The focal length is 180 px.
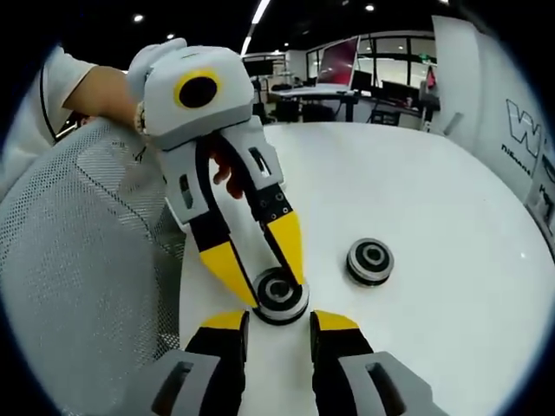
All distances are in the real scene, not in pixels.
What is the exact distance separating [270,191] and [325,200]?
121 millimetres

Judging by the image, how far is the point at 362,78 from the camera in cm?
173.8

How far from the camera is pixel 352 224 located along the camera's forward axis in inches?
7.48

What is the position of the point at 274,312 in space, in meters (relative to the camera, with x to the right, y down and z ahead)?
(-0.003, 0.061, 0.112)

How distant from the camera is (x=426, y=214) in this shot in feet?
0.642

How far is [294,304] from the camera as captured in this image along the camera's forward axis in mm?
114

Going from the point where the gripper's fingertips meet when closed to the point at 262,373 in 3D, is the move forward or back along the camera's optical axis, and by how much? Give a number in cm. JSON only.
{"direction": "back", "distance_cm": 3.4}

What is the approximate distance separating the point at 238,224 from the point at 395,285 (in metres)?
0.172

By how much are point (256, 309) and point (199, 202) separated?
0.273 feet

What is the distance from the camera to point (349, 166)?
0.291m

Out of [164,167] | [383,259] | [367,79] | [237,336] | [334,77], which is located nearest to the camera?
[237,336]

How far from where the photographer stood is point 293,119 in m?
3.108

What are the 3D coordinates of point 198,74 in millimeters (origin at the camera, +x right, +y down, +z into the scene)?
(-46, -83, 72)

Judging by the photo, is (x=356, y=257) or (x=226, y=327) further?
(x=356, y=257)

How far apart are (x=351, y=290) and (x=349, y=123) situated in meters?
0.600

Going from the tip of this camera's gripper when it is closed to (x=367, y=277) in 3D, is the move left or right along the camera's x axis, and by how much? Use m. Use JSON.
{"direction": "right", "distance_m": 0.064}

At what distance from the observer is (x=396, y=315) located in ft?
0.369

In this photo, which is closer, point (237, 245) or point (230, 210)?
point (237, 245)

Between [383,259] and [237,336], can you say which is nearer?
[237,336]

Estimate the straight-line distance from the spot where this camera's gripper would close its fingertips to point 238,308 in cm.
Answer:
3.8

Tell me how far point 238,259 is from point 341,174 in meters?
0.220

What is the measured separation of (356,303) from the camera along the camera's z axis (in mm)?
126

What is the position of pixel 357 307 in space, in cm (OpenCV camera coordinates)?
(6.1, 6.8, 12.4)

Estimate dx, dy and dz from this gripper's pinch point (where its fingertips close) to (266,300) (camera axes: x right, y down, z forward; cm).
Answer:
(-1.3, -0.7, -0.9)

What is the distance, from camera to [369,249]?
5.51 inches

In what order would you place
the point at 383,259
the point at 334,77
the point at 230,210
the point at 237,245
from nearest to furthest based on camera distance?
the point at 383,259
the point at 237,245
the point at 230,210
the point at 334,77

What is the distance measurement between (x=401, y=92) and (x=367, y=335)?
3.244 meters
